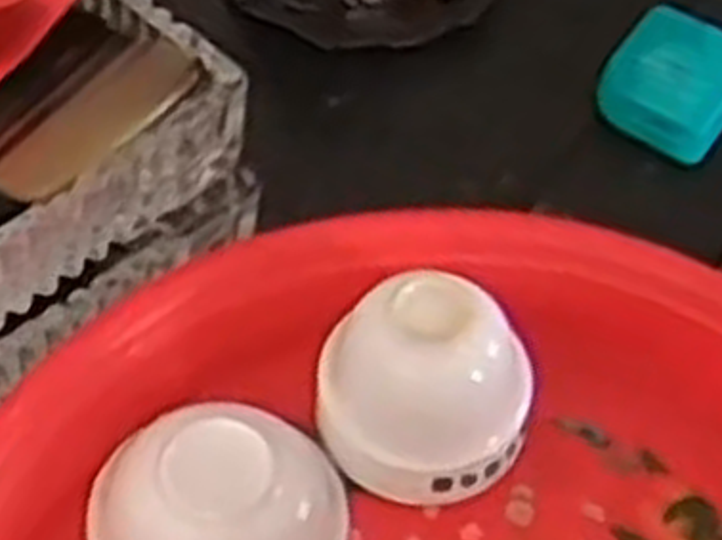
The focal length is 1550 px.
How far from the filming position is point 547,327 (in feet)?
1.356

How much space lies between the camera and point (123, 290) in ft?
1.354

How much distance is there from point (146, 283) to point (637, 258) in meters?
0.131

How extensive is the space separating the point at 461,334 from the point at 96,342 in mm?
95

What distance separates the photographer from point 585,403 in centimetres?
41.2

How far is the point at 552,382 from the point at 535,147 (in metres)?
0.147

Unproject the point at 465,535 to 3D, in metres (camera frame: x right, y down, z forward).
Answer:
(0.026, 0.066, 0.393)

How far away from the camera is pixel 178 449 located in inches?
14.65

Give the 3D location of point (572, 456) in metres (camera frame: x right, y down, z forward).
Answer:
(0.055, 0.048, 0.404)

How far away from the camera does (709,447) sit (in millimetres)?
403

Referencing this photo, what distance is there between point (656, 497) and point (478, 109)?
0.558 feet

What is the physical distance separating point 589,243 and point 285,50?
0.134m

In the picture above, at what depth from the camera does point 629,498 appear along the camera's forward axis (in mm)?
400

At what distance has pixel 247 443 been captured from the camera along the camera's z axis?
37.9 centimetres

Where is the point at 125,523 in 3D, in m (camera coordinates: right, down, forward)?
(-0.056, 0.060, 0.373)

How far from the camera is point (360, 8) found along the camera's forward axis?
50.3cm

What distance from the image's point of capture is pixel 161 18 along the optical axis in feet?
1.344
